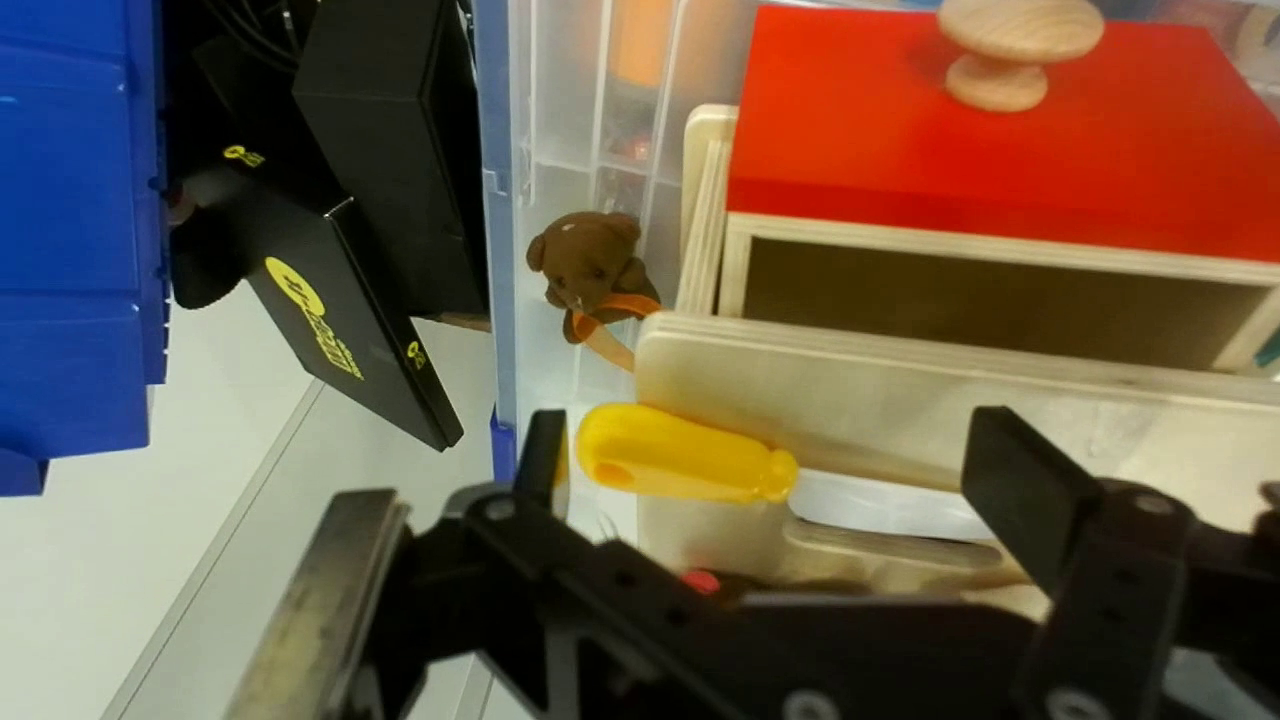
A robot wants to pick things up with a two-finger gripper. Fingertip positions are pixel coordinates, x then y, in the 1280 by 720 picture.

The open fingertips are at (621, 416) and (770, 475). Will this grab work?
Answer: No

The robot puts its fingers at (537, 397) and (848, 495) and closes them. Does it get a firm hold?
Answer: Yes

